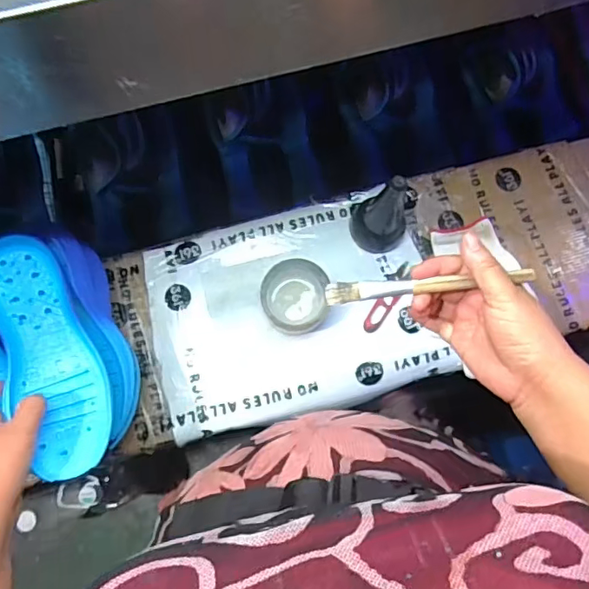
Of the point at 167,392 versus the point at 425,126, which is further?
the point at 425,126

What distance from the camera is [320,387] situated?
62.7 centimetres

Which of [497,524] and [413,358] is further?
[413,358]

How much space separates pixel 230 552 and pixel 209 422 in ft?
1.31

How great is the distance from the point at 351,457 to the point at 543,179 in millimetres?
528

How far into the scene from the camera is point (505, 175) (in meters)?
0.70

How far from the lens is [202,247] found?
2.170 feet

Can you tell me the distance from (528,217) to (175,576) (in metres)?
0.63

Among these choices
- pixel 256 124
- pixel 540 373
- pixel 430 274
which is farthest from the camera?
pixel 256 124

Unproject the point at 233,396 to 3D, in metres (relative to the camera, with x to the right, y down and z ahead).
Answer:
(-0.074, 0.123, 0.623)

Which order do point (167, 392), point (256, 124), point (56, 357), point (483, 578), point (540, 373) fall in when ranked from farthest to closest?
point (256, 124) > point (167, 392) > point (56, 357) > point (540, 373) > point (483, 578)

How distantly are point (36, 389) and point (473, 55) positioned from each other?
701 millimetres

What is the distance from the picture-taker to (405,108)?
76.2 cm

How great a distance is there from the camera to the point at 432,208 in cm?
68.0

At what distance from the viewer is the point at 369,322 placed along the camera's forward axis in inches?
25.23

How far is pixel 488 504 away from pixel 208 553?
130mm

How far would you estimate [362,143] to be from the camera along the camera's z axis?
0.75 m

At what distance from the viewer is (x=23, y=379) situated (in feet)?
1.60

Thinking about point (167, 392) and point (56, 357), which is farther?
point (167, 392)

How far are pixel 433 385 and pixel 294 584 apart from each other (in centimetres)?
49.0

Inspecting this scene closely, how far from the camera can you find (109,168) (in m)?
0.69

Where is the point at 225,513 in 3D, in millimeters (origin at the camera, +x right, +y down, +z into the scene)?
(-46, 146, 345)

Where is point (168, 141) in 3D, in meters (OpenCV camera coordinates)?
(-0.179, -0.217, 0.734)
